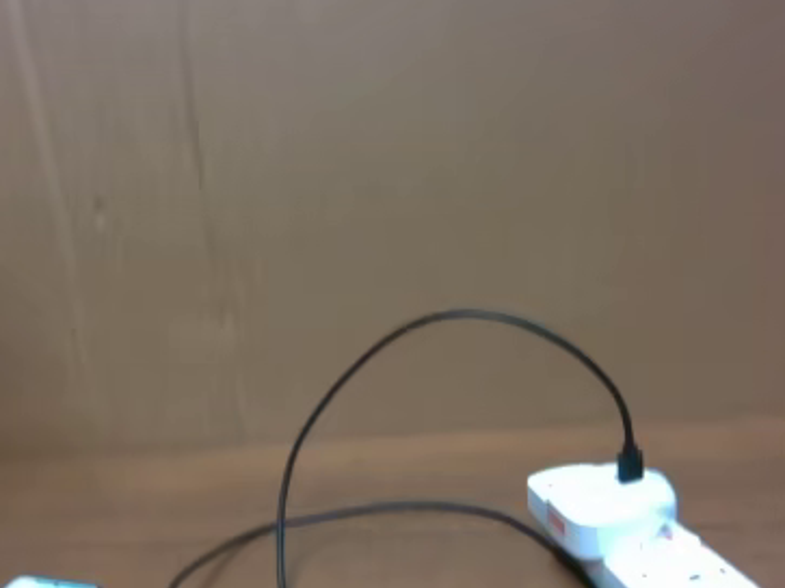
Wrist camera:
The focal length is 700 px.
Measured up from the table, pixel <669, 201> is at 185 mm.
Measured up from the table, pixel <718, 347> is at 59 mm.
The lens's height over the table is 277 mm.
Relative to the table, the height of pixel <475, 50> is 315 mm.
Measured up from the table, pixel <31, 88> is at 335 mm.
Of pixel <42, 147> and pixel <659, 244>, pixel <42, 147> is higher.
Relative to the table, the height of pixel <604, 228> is 169 mm.
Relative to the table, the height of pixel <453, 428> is 0 mm.
